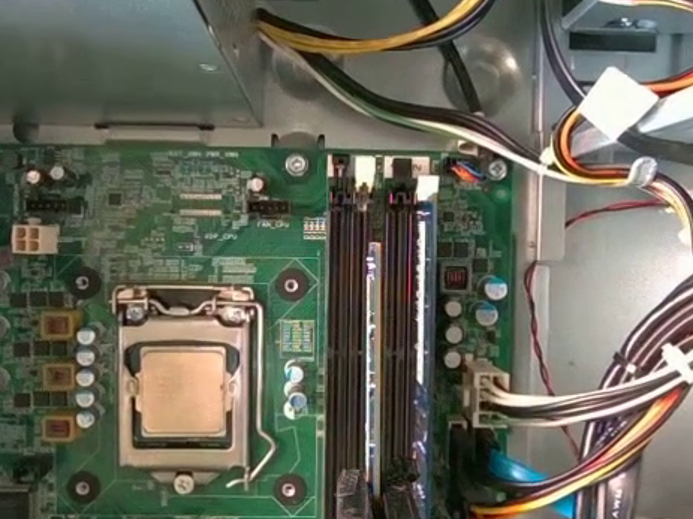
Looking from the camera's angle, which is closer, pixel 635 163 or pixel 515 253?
pixel 635 163

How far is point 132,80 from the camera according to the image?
159mm

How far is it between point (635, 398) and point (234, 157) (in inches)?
5.98

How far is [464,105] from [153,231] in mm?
126

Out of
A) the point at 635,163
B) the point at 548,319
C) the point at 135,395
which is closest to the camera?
the point at 635,163

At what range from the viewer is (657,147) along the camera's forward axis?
0.156 meters

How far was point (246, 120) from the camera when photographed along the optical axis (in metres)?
0.211

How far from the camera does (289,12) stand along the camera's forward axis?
0.225m

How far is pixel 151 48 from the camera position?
0.133m

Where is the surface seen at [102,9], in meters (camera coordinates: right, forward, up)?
(-0.046, 0.110, 0.047)

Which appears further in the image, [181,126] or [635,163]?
[181,126]

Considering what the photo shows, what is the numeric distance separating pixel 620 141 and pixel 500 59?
0.085 m

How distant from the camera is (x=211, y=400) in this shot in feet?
0.689

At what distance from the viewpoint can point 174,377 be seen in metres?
0.209

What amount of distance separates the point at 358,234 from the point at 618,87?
9.8 cm

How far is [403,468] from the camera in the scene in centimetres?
20.7

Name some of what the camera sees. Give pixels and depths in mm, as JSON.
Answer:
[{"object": "processor socket", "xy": [183, 391], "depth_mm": 209}]

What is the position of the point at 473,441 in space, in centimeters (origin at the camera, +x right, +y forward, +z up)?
(4.4, 20.3, -6.3)
